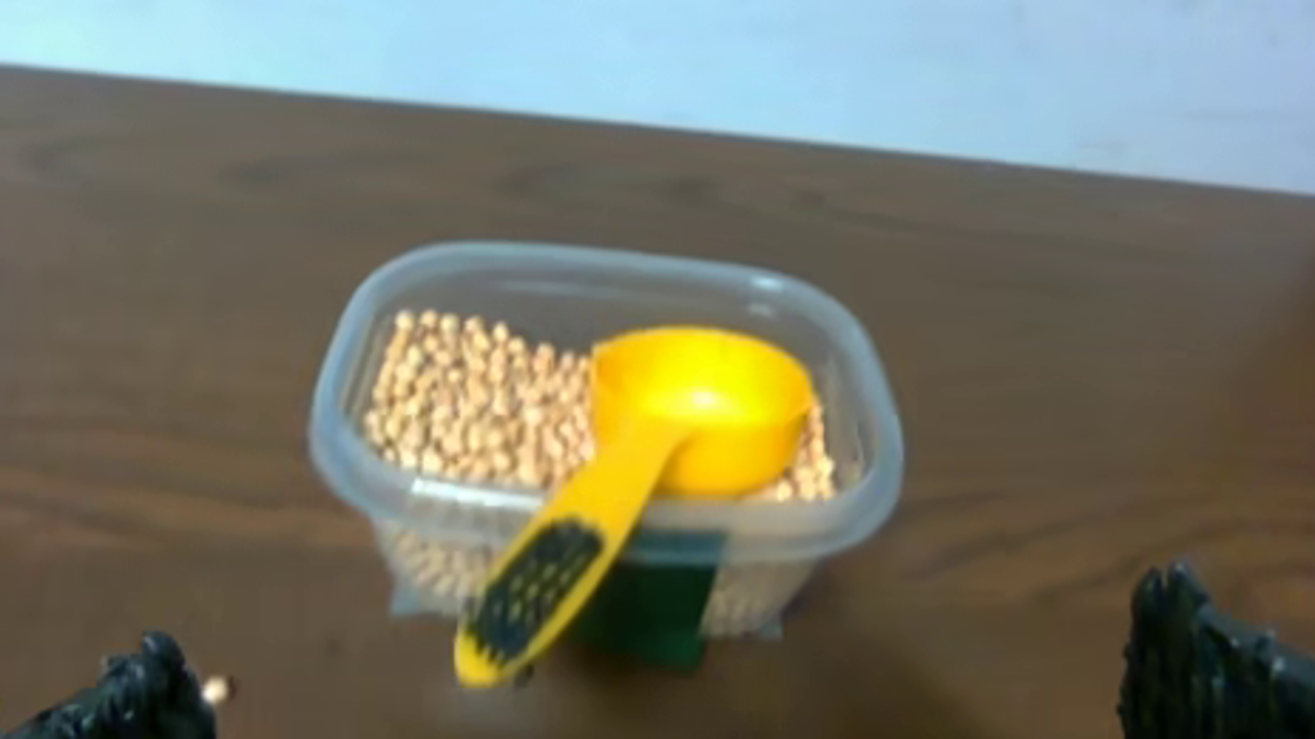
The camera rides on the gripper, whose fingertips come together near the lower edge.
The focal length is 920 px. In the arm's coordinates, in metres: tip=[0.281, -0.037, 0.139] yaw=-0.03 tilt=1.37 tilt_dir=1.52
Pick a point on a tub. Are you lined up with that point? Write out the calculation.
Tub: at (373, 510)
Spot straight below the gripper: below the image
Error right in the image ≈ -0.053 m
Error up in the image ≈ 0.102 m
Image right, in the arm's axes = (cos(yaw), sin(yaw)) = (cos(-0.03), sin(-0.03)) = (1.000, -0.030)
Image up, in the arm's axes = (-sin(yaw), cos(yaw)) = (0.030, 1.000)
Move = error right * image right + error up * image up = -0.053 * (1.000, -0.030) + 0.102 * (0.030, 1.000) = (-0.050, 0.104) m
Target = tip + move = (0.281, -0.037) + (-0.050, 0.104) = (0.231, 0.067) m
Length of the move = sqrt((-0.050)^2 + 0.104^2) = 0.115 m
Lined up (within 0.02 m)? 0.115 >= 0.02, so no
